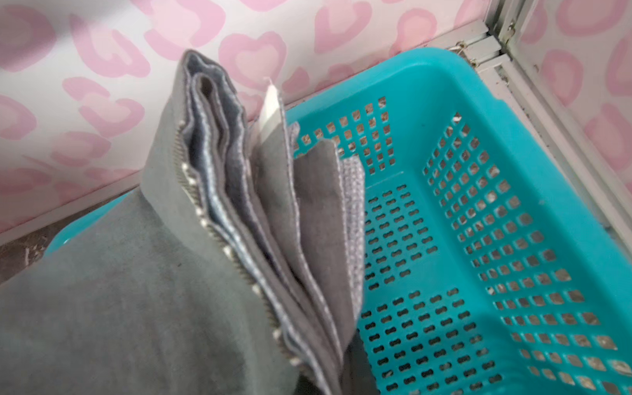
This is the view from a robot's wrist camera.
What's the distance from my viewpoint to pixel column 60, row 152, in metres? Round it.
Close to 0.34 m.
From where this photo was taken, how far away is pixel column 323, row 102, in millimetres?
Roughly 189 mm.
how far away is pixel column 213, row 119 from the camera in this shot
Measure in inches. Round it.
Roughly 4 in.
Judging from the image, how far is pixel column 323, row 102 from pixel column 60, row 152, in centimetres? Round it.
Roughly 36 cm.
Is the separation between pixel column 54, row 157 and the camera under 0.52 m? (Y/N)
Y
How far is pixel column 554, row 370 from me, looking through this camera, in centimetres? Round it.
It's about 16 cm away.
